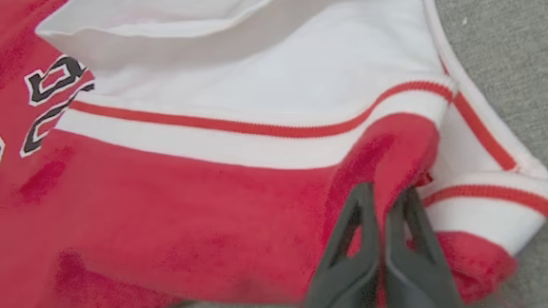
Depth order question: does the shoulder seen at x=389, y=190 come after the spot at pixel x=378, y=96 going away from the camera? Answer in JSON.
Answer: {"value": false}
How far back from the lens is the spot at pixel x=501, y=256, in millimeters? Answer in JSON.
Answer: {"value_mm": 89}
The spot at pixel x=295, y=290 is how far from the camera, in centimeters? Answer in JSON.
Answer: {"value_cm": 11.3}
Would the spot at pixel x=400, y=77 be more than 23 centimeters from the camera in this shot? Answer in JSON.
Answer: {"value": false}
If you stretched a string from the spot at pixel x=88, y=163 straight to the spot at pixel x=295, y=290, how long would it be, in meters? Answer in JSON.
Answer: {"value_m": 0.094}
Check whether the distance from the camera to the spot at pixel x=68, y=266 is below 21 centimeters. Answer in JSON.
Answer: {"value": true}
